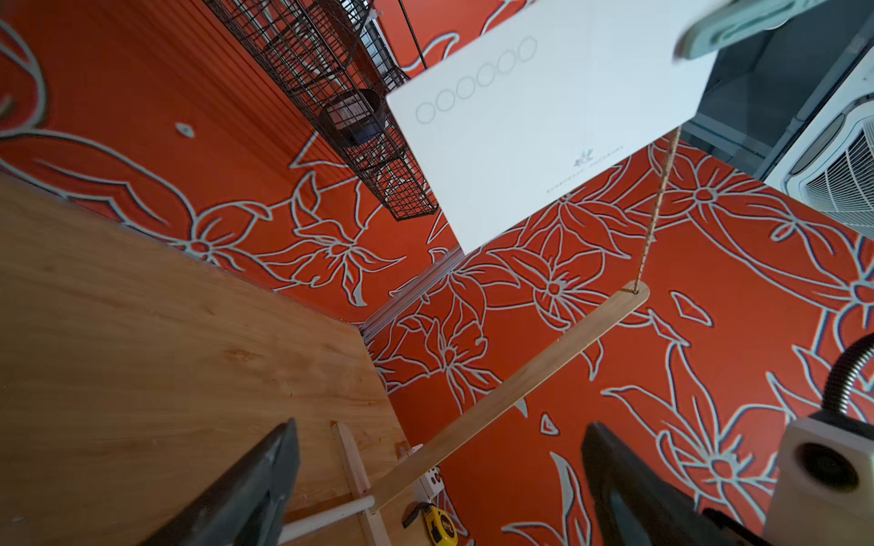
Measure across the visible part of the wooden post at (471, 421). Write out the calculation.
Actual size ≈ 43.8 cm
Endpoints: (374, 498), (645, 285)
Size in the image = √((645 − 374)² + (498 − 285)²) = 345 px
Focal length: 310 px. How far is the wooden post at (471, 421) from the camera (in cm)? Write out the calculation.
Depth = focal length × actual size / size in the image = 310 × 43.8 / 345 = 39.4 cm
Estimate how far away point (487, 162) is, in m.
0.14
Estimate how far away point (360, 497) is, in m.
0.40
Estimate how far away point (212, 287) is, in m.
0.44
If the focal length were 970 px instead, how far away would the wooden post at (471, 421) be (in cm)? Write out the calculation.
Depth = focal length × actual size / size in the image = 970 × 43.8 / 345 = 123.1 cm
